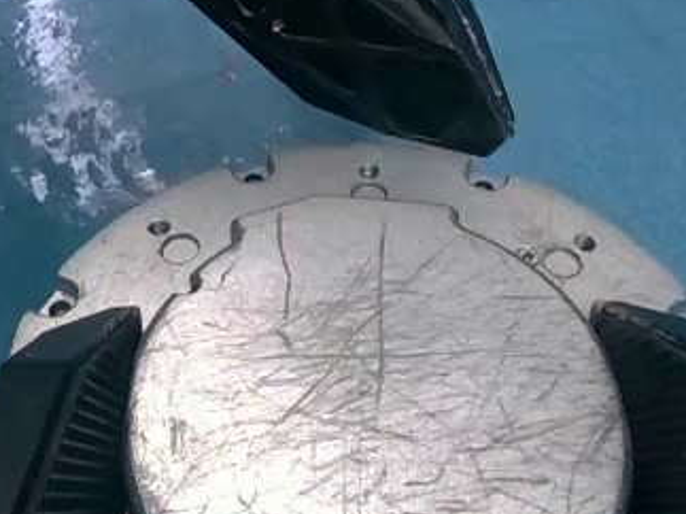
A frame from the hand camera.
Going by depth from the camera, is the round scratched silver lid at column 376, row 444 the nearer one relative to the point at column 576, row 224? Answer yes or no.
yes
Please compare the point at column 149, row 66 and the point at column 542, row 508 and say which is nearer to the camera.
the point at column 542, row 508
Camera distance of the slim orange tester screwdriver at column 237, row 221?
I can't answer that: there isn't a slim orange tester screwdriver in the photo.
